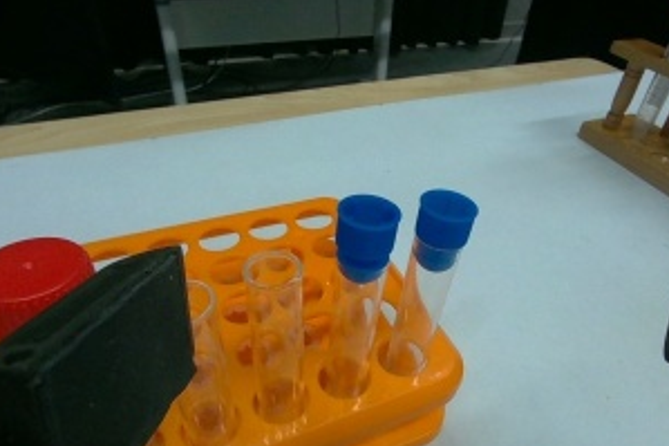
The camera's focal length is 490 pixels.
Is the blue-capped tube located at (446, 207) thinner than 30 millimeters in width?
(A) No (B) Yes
B
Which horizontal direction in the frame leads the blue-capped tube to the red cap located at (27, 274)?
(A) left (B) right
A
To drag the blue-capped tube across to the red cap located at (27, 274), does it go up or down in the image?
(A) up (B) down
B
